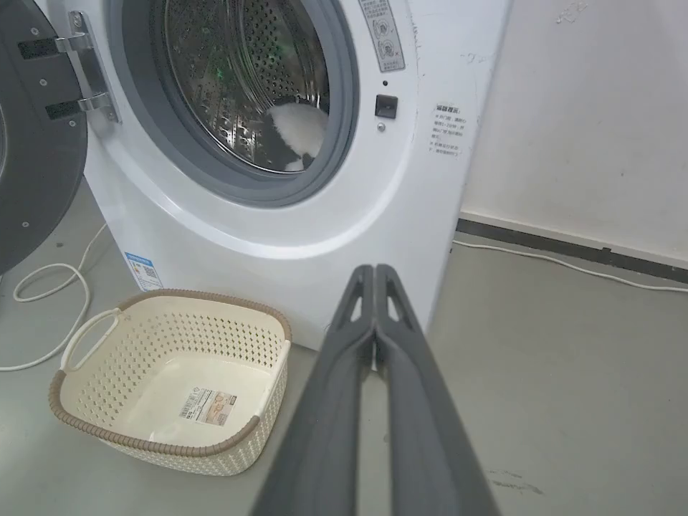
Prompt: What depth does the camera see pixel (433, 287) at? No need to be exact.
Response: 18 inches.

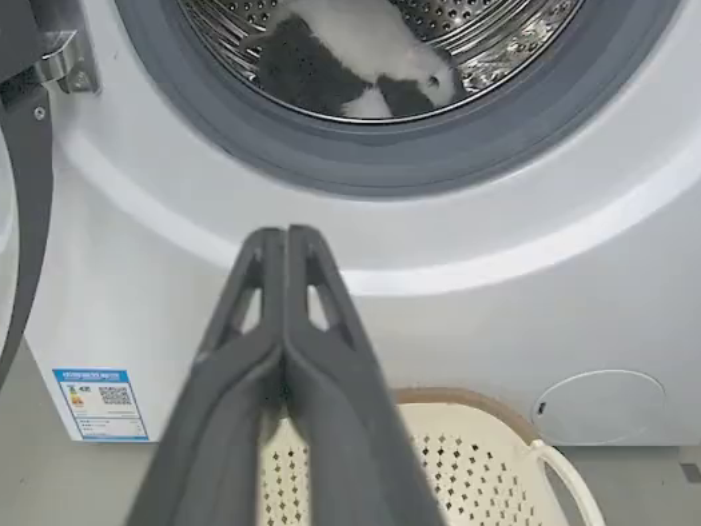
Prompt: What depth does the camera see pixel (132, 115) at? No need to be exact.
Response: 17 inches.

